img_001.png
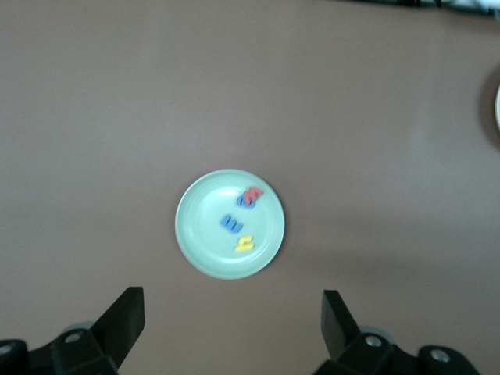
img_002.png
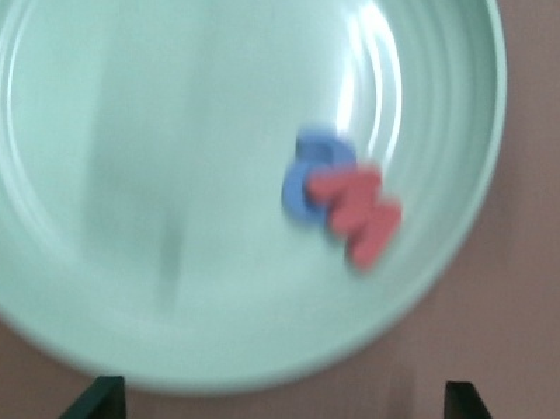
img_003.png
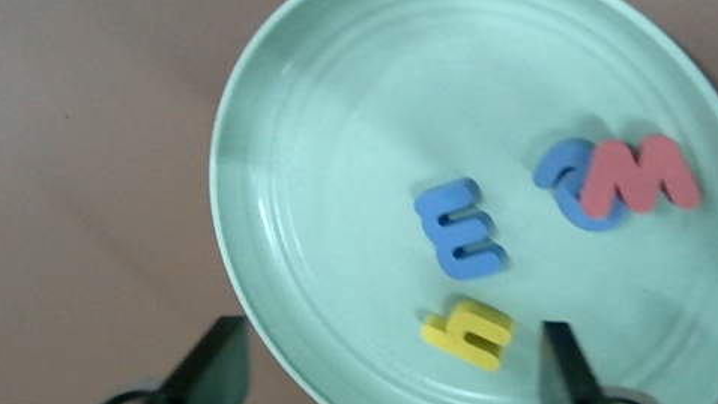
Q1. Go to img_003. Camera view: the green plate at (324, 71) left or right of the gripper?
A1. I'd say left.

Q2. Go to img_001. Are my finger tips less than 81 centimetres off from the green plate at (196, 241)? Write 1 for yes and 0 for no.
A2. 1

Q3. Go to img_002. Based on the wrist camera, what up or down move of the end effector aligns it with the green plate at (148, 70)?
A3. Just 10.7 centimetres up.

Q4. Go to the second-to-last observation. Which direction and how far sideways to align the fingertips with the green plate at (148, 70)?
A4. Estimate: 5.3 centimetres left.

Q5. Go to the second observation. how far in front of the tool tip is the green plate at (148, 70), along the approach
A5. Roughly 4.4 centimetres.

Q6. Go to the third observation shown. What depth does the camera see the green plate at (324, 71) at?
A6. About 22.0 centimetres from the camera.

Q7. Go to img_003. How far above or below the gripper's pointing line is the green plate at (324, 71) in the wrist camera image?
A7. Moving 8.2 centimetres up aligns it.

